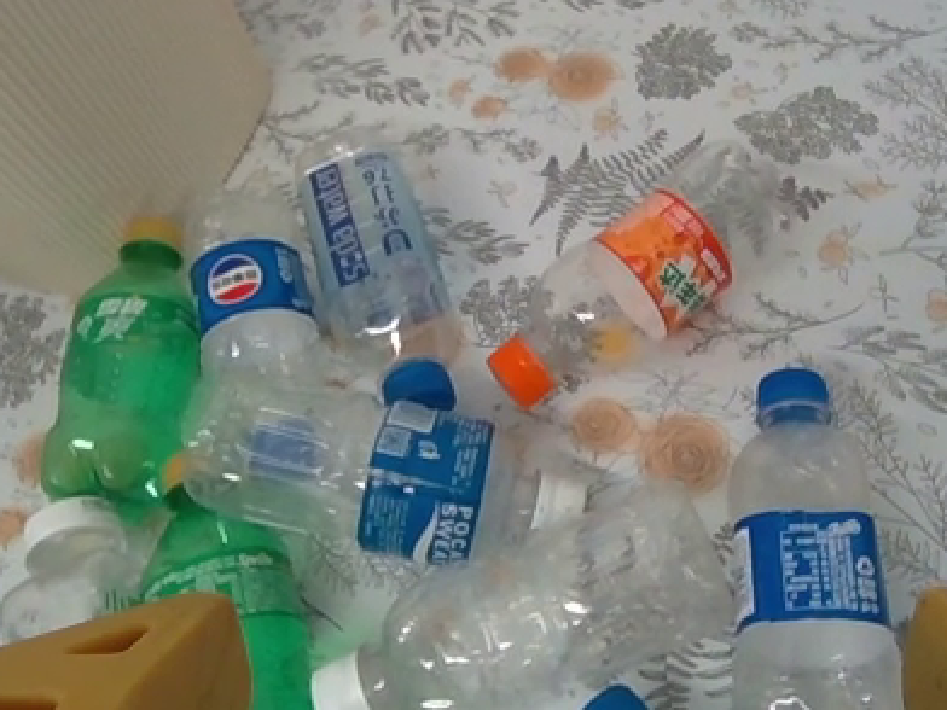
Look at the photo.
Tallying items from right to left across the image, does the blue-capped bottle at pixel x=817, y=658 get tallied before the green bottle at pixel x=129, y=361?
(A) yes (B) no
A
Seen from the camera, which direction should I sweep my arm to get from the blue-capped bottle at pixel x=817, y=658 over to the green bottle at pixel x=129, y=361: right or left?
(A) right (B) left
B
